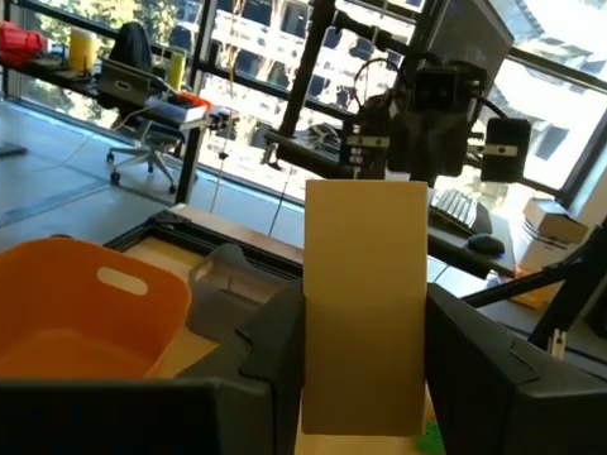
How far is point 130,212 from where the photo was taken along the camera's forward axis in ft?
9.023

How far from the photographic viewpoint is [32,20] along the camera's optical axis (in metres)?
3.608

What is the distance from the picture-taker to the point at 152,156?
332.4cm

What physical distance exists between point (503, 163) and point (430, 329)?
1.175 ft

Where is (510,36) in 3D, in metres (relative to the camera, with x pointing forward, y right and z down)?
(1.256, 0.657, -0.609)

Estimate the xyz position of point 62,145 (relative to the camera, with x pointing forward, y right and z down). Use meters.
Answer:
(3.373, -1.919, -0.650)

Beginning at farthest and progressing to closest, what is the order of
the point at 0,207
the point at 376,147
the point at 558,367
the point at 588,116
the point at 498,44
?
the point at 588,116, the point at 0,207, the point at 498,44, the point at 376,147, the point at 558,367

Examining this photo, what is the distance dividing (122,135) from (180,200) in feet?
5.150

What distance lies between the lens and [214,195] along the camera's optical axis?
3111mm

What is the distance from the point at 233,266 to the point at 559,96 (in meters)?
3.604

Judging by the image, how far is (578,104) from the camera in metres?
3.233

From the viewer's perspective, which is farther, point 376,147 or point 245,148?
point 245,148

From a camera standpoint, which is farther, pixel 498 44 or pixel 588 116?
pixel 588 116

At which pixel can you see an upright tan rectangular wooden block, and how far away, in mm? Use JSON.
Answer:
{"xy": [362, 303], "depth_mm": 95}

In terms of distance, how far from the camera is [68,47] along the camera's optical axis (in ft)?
7.355

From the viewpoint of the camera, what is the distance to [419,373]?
0.306 feet

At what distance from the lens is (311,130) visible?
138.4 cm

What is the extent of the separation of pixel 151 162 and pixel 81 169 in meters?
0.495
